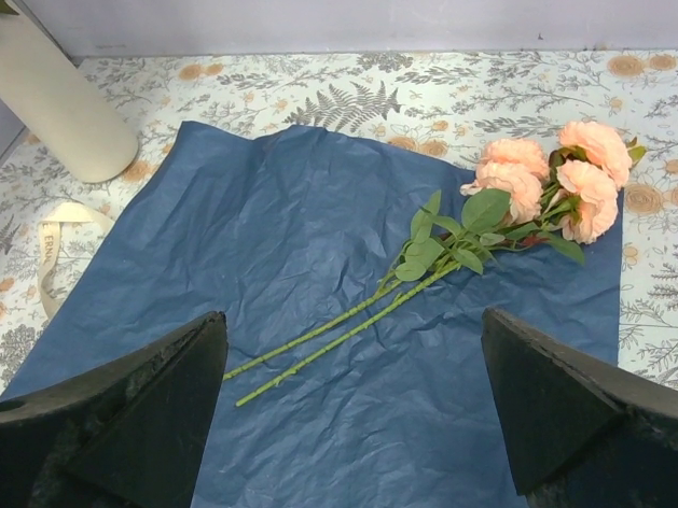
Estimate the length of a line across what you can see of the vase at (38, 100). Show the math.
Physical span: about 8.6 cm
Edges: (19, 119), (74, 67)
Span in the image = sqrt((74 - 19)^2 + (119 - 67)^2) = 76 px
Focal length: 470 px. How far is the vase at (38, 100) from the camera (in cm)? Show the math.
Depth = focal length * physical span / span in the image = 470 * 8.6 / 76 = 53.2 cm
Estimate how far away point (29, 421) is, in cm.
6.2
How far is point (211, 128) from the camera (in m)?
0.59
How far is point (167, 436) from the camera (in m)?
0.10
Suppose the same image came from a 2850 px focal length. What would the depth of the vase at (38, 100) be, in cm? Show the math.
Depth = focal length * physical span / span in the image = 2850 * 8.6 / 76 = 322.5 cm
